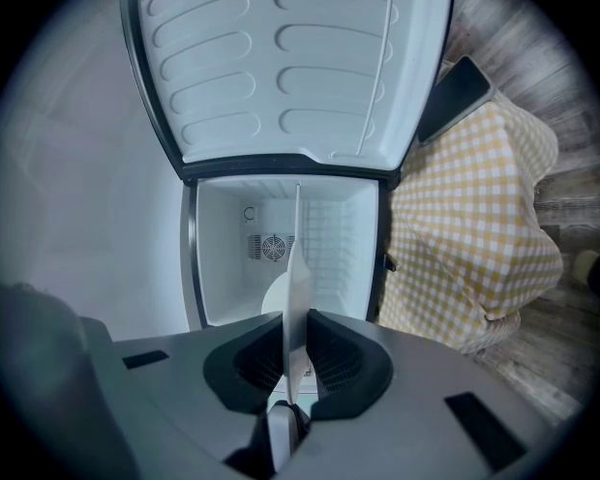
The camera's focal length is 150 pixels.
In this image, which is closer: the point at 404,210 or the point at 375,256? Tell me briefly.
The point at 404,210, it seems.

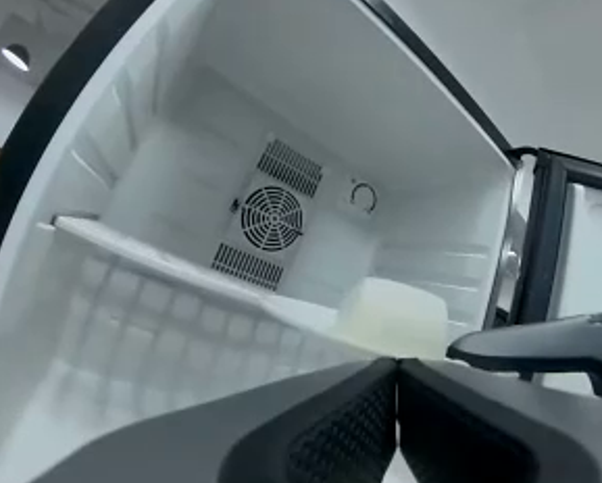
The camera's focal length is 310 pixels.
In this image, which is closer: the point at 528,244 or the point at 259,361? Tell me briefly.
The point at 528,244, it seems.

